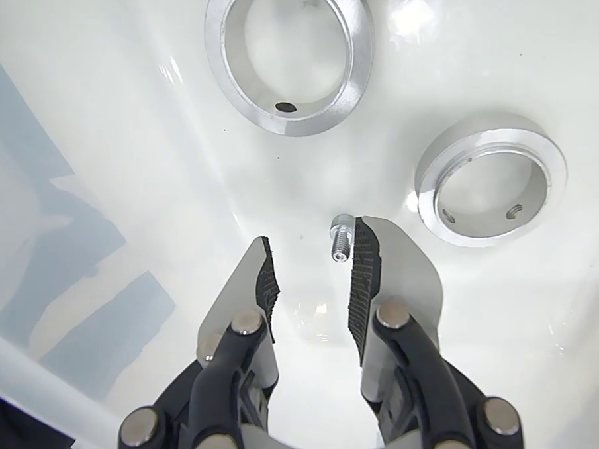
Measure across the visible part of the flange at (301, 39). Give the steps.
Physical span: about 4.8 cm
Edges: (206, 43), (372, 37)
Apparent span = sqrt((372 - 206)^2 + (43 - 37)^2) = 166 px
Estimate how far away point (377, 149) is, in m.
0.119
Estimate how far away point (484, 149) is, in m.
0.101
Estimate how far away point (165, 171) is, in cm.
13.9
